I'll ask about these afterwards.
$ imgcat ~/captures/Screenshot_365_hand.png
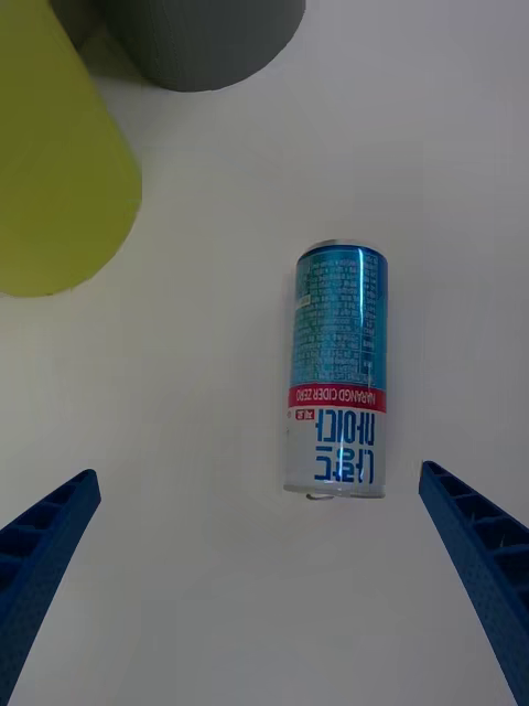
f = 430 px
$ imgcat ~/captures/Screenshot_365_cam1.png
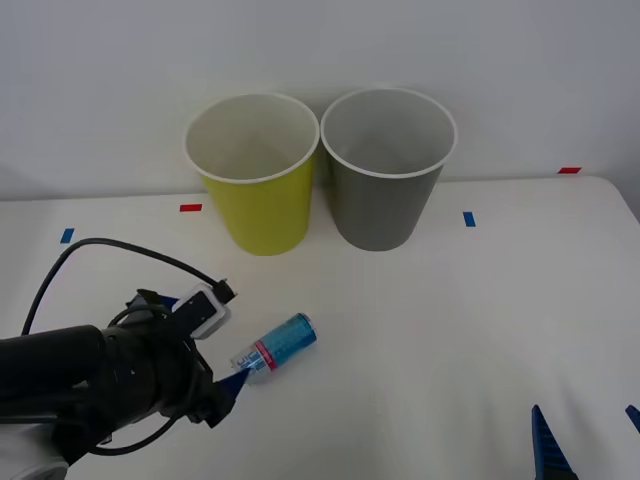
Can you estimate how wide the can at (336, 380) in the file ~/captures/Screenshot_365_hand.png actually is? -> About 1.9 inches.
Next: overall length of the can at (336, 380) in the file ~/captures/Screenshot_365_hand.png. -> 5.1 inches.
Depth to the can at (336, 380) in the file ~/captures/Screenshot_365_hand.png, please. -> It's 8.4 inches away.
